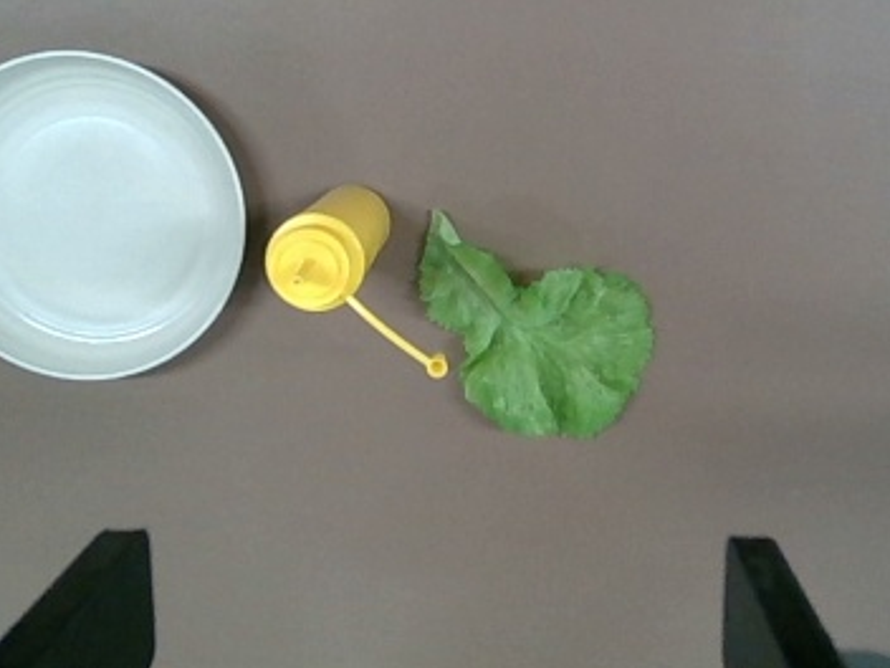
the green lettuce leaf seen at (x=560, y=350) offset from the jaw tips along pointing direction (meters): 0.431
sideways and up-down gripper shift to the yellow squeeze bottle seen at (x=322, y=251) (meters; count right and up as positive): -0.074, +0.004
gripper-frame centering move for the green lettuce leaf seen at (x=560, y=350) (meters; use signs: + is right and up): +0.044, -0.080
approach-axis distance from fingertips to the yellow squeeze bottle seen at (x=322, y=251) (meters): 0.294
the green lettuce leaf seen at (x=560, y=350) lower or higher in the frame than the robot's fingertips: higher
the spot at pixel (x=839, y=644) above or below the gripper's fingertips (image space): below
